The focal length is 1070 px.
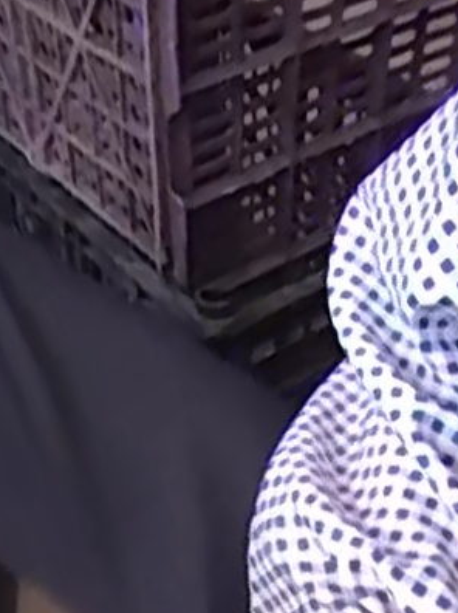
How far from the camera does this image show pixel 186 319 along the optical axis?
0.670m

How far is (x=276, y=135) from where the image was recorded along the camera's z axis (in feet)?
2.395

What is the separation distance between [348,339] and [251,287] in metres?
0.413

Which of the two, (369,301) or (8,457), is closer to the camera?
(369,301)

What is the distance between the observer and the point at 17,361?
1.774 ft

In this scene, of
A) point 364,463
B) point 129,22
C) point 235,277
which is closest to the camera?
point 364,463

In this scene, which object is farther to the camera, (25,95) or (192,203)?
(25,95)

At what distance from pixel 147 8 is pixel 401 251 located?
1.041 ft

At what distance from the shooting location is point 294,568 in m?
0.351

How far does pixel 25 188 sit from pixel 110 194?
124mm

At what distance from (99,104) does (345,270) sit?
1.166 ft

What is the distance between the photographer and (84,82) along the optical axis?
72.4cm

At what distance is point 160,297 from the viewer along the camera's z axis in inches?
27.94

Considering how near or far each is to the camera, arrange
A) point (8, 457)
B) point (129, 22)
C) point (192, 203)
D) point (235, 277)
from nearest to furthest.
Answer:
point (8, 457)
point (129, 22)
point (192, 203)
point (235, 277)

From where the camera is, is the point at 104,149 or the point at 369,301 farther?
the point at 104,149

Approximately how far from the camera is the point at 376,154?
2.628 ft

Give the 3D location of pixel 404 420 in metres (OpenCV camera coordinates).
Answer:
(0.057, 0.037, 0.348)

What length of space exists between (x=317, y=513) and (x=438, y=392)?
0.064 m

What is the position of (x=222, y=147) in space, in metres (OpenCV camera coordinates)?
(-0.004, -0.104, 0.707)

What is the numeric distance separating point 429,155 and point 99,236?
443 mm

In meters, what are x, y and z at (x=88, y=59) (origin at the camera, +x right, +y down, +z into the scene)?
(-0.090, -0.159, 0.697)

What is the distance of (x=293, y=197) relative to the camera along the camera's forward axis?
2.528 ft

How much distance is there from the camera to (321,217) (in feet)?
2.603
